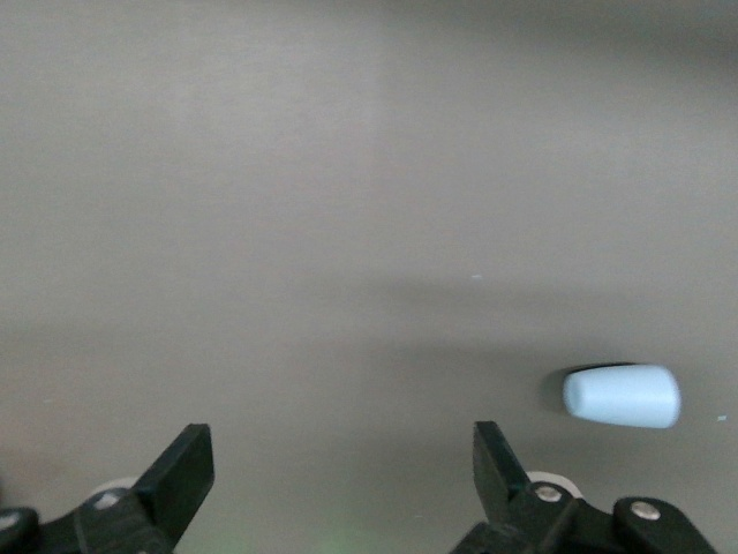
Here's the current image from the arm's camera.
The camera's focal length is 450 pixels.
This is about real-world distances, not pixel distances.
The distance from pixel column 502, row 102 to pixel column 73, row 210 is 19.5 in.
The estimated depth of pixel column 73, row 210 from the camera is 19.6 in.
Looking through the camera, pixel column 227, row 89 is about 18.7 in away.
